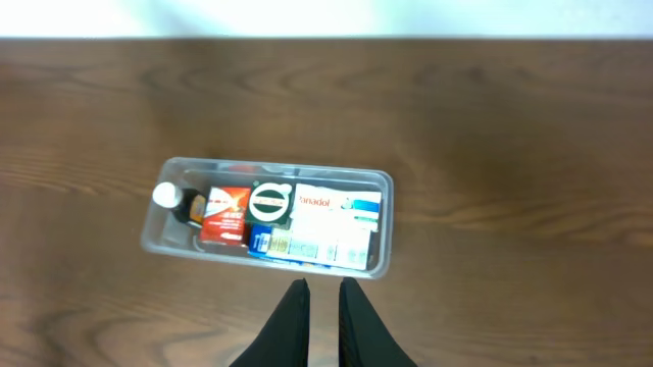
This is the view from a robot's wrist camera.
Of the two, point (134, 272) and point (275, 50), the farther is point (275, 50).
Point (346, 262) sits 44.9 cm from the camera.
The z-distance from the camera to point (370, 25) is 59.6 cm.
